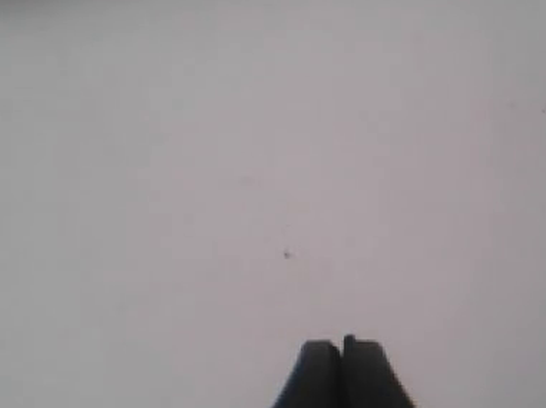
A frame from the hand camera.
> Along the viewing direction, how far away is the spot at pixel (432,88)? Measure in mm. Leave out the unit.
341
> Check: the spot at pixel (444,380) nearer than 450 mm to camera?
yes
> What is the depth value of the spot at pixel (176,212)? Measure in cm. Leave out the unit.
31.5
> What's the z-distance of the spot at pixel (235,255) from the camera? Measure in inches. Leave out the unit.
11.5
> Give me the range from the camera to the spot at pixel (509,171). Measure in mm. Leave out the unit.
294
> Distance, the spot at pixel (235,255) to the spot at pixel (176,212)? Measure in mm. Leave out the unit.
40
